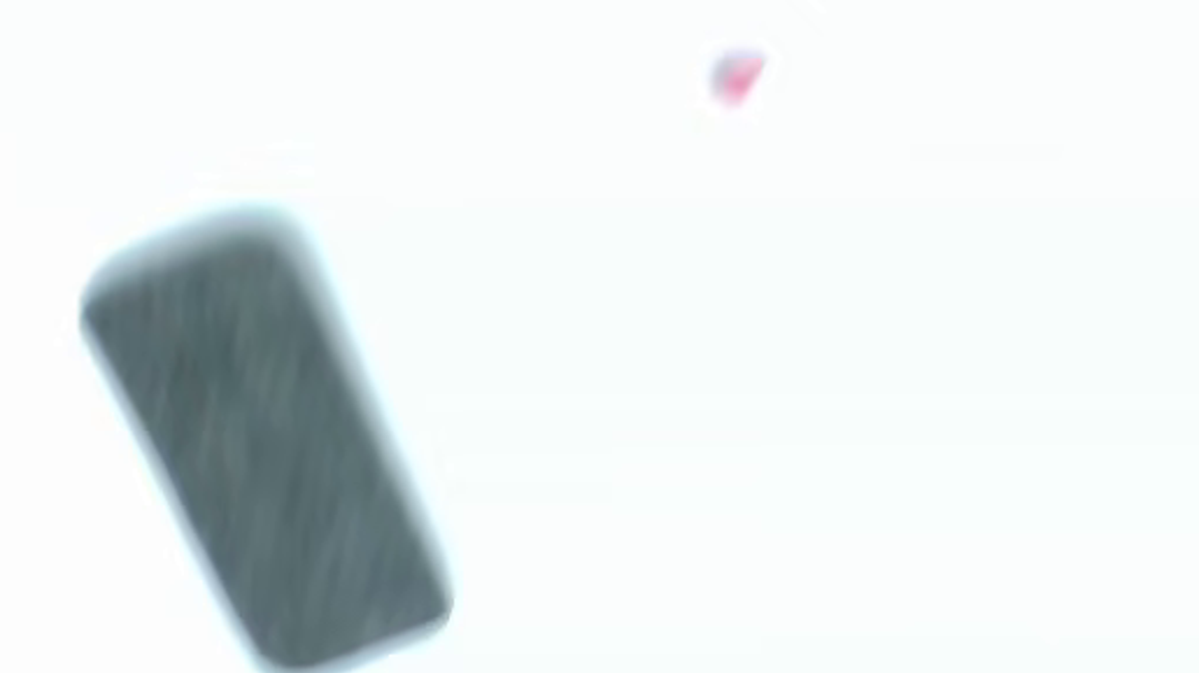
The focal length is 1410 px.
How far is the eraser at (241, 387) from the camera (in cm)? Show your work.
Real size ≈ 10.3 cm
Edge pixels: (171, 237), (364, 650)
Size in the image = √((364 − 171)² + (650 − 237)²) = 456 px
Depth = focal length × real size ÷ size in the image = 1410 × 10.3 ÷ 456 = 31.8 cm
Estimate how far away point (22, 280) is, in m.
0.289
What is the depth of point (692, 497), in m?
0.327
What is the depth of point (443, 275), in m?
0.303
